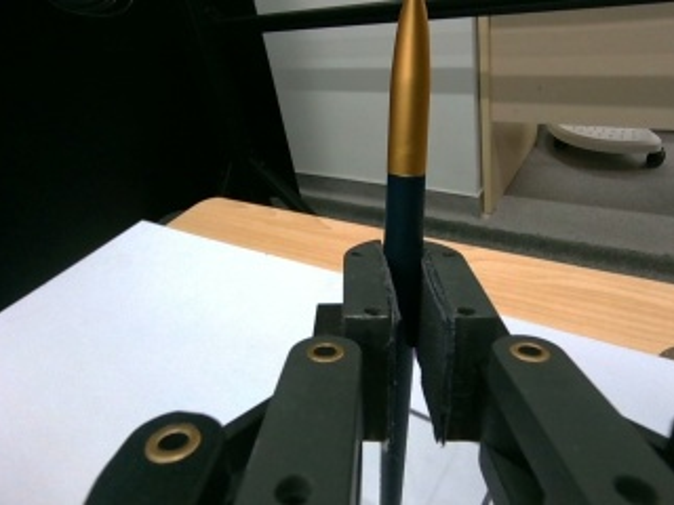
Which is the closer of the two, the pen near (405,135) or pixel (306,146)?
pen near (405,135)
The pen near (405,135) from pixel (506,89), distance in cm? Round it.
130
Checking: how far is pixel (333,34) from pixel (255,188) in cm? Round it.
53
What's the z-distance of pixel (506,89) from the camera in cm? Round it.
123
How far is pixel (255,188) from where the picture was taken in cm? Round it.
152
